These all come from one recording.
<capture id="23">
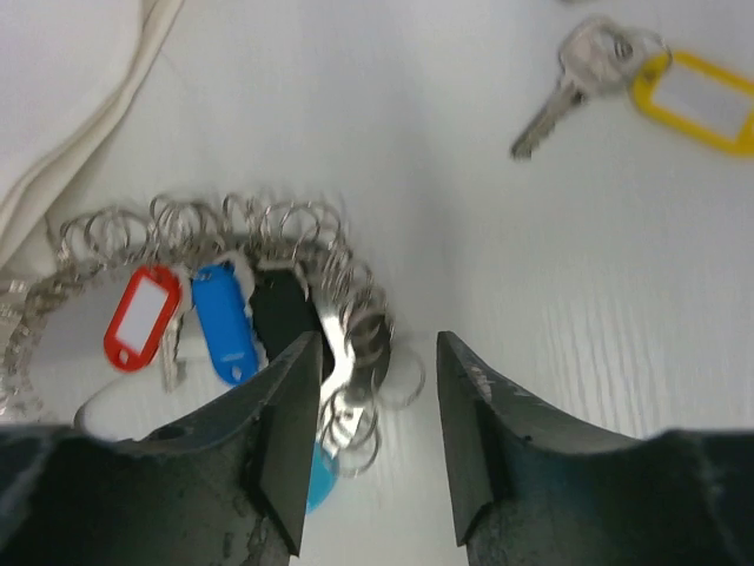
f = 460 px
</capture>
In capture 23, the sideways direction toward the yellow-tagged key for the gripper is right.
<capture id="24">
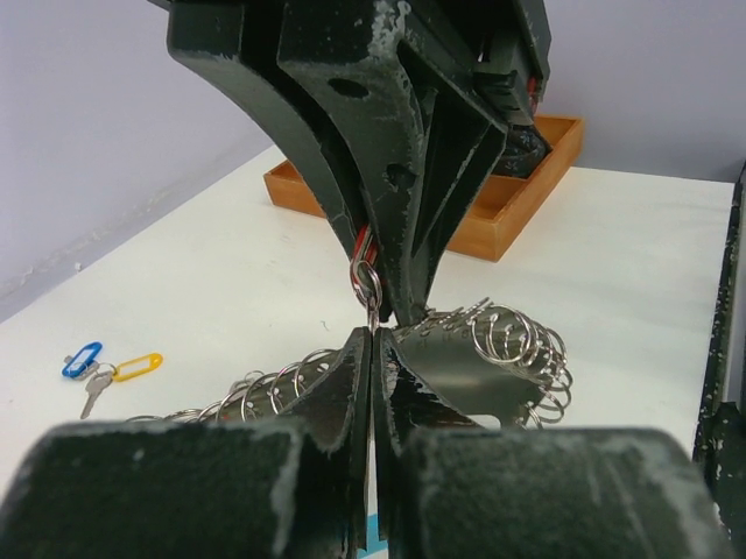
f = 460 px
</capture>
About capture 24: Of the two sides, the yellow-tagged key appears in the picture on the left.
